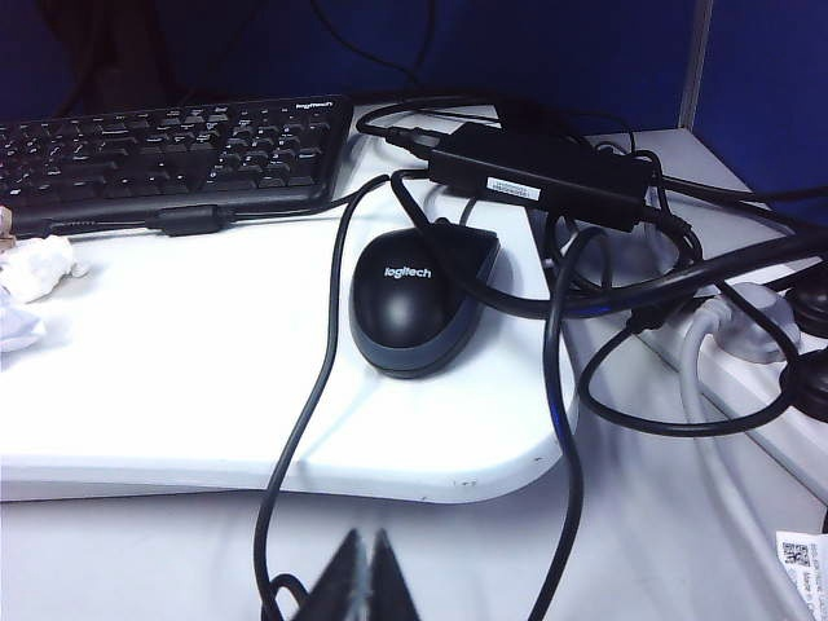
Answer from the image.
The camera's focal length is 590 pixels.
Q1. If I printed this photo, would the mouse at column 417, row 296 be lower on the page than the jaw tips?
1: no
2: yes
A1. 1: no

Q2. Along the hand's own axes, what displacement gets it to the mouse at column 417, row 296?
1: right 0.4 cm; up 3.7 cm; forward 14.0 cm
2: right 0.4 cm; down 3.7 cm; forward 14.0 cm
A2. 2: right 0.4 cm; down 3.7 cm; forward 14.0 cm

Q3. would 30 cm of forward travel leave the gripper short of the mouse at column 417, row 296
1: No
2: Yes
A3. 1: No

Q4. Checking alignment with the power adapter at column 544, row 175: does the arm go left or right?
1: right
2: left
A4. 1: right

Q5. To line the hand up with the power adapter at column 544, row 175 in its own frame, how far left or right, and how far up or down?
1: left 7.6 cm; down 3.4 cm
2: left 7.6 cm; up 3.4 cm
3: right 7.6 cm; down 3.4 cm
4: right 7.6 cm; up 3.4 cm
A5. 3: right 7.6 cm; down 3.4 cm

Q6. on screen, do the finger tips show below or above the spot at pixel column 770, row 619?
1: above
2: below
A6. 1: above

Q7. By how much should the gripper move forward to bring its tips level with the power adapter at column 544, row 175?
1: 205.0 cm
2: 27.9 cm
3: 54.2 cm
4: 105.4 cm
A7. 2: 27.9 cm

